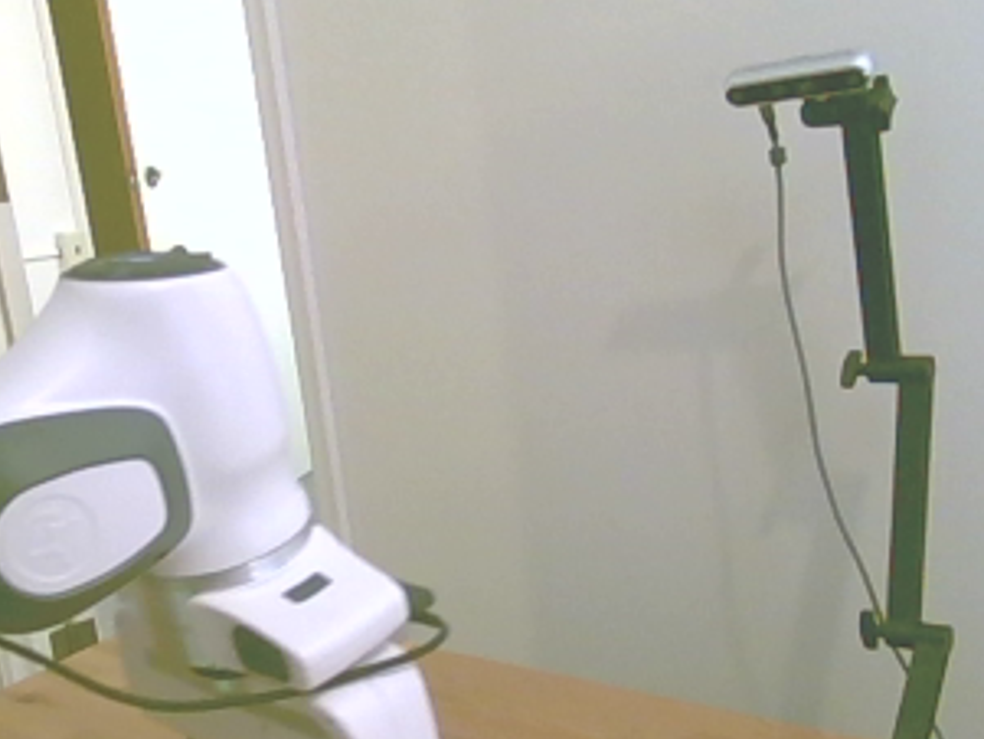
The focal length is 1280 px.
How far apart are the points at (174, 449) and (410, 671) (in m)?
0.145
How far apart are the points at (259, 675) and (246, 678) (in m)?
0.025
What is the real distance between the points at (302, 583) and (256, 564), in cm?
2.2
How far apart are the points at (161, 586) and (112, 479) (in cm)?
8.6
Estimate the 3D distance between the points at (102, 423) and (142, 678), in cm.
22.1
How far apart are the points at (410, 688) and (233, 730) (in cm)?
11.4
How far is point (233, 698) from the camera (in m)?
0.614
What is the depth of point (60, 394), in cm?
49.9
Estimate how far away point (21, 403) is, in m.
0.494
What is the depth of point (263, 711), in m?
0.599
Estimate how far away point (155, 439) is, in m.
0.505
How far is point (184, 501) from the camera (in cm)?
51.8
